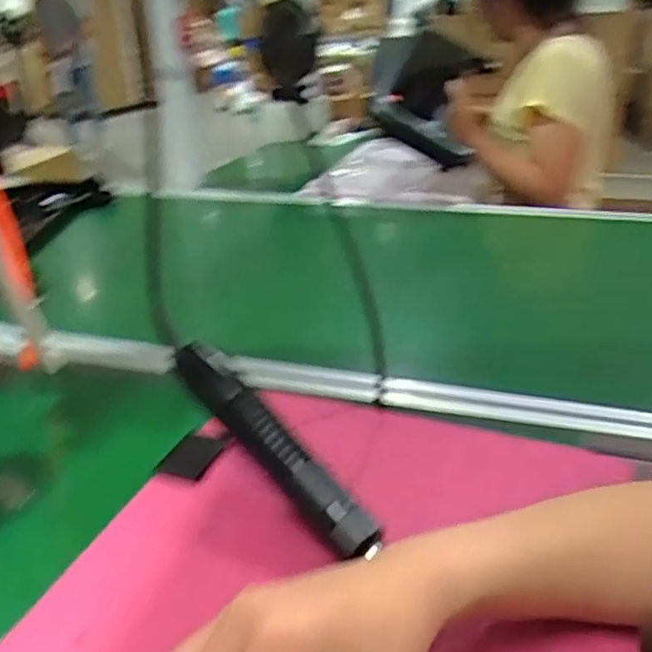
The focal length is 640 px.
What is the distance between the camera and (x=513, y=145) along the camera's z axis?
1250 mm

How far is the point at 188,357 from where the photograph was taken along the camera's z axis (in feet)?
1.520

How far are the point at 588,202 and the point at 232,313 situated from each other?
0.864 meters

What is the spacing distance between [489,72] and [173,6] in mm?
691

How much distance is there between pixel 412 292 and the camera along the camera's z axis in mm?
1322

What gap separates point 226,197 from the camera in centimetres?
124.4

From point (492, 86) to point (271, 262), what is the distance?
0.656 meters

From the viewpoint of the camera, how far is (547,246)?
1138 mm

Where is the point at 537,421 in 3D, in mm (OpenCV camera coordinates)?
(177, 80, 541)

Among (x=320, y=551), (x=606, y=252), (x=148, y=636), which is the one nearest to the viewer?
(x=148, y=636)

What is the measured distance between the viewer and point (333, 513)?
1.284 ft

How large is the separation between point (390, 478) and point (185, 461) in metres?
0.155

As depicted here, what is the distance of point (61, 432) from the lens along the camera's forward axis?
1.885 feet

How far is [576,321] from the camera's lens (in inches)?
50.79

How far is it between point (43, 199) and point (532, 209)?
2.922 ft

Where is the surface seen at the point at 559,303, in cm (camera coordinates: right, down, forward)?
(45.7, -4.4, 126.6)

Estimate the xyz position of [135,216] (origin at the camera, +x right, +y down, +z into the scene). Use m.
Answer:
(-0.408, -0.234, 1.375)

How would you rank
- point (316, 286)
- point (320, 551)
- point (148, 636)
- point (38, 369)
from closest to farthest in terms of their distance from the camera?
1. point (148, 636)
2. point (320, 551)
3. point (38, 369)
4. point (316, 286)

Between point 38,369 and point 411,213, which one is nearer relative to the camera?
point 38,369

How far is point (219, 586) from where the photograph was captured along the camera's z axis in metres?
0.377

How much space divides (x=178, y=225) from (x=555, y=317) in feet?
2.641

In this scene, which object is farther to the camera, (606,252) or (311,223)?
(311,223)

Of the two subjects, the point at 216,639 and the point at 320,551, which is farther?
the point at 320,551
